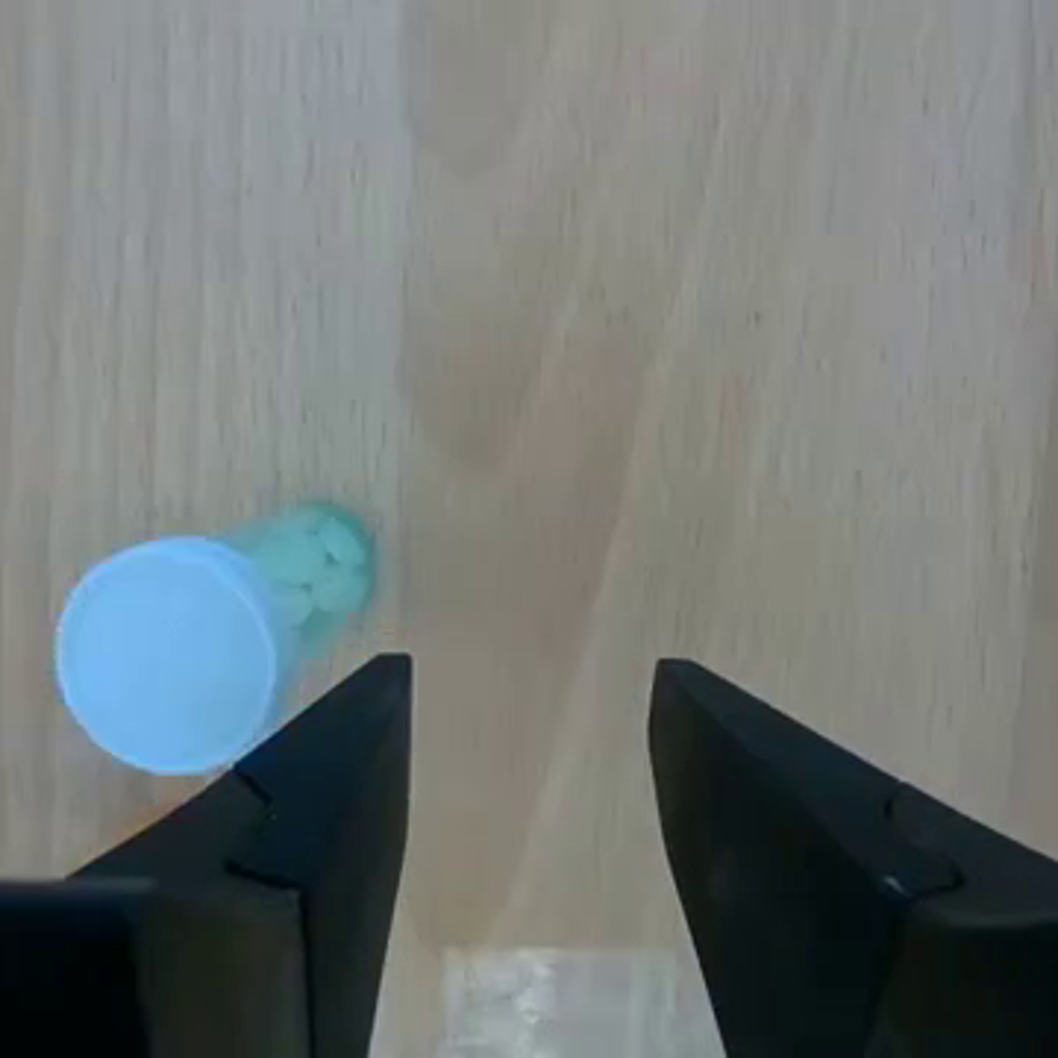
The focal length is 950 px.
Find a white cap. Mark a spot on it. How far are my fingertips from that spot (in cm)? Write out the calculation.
Where the fingertips would meet: at (537, 706), depth ~ 11.0 cm
White cap: at (177, 650), depth ~ 10.9 cm
Ahead = object depth - fingertip depth = 10.9 - 11.0 = -0.1 cm
Right of the fingertips ~ -4.1 cm
Down from the fingertips ~ -0.6 cm
Straight-line distance = sqrt(ahead**2 + right**2 + down**2) = sqrt((-0.1)**2 + (-4.1)**2 + (-0.6)**2) = 4.1 cm
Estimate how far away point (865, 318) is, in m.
0.150
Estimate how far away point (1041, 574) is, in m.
0.196
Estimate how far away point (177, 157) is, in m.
0.161
